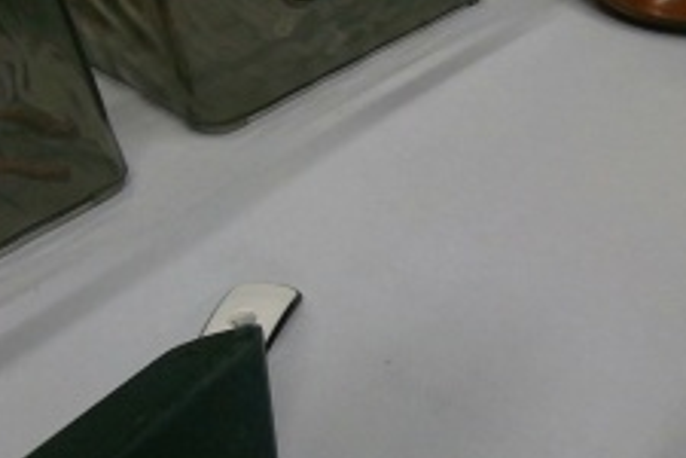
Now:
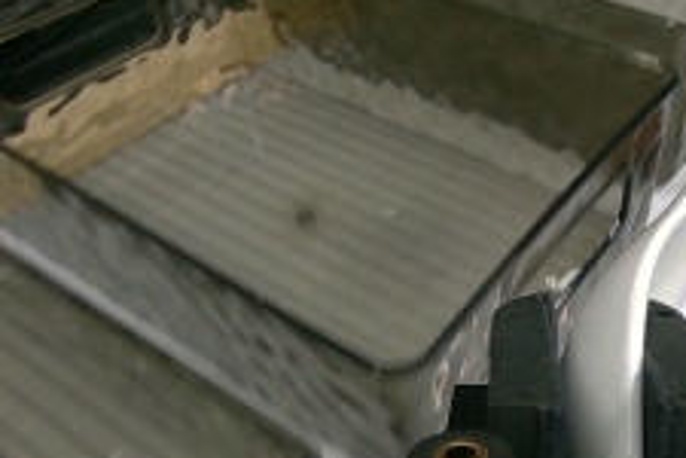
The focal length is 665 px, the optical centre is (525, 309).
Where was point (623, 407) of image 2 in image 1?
out of view
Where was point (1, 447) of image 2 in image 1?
out of view
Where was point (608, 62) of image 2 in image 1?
out of view
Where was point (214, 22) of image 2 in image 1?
out of view
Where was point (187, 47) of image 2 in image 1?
out of view
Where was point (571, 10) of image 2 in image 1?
out of view
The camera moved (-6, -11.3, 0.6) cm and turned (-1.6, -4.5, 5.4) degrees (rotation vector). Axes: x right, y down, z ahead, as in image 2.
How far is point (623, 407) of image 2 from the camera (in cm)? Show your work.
In image 1: out of view, so can't triangulate
Depth: about 8.5 cm
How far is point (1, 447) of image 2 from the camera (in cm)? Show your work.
In image 1: out of view, so can't triangulate
Depth: about 22.0 cm
